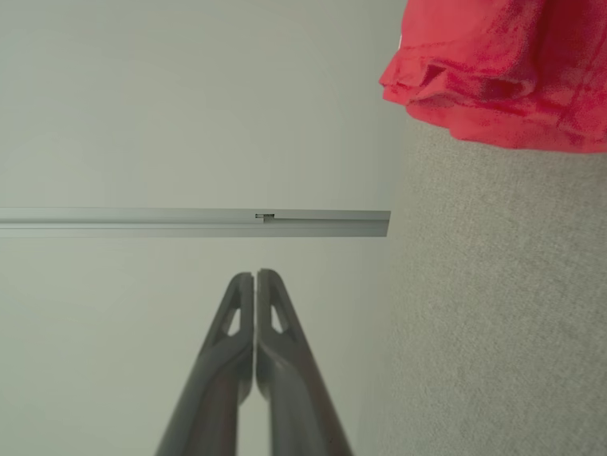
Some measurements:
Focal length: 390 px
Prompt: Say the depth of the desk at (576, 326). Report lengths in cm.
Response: 17.9cm

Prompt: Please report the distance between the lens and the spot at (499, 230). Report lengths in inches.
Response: 9.2in

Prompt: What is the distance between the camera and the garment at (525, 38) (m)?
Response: 0.113m

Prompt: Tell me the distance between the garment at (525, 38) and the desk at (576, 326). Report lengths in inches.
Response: 5.0in

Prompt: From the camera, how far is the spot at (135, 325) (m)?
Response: 0.782m

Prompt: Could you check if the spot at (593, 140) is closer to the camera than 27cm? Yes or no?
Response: Yes

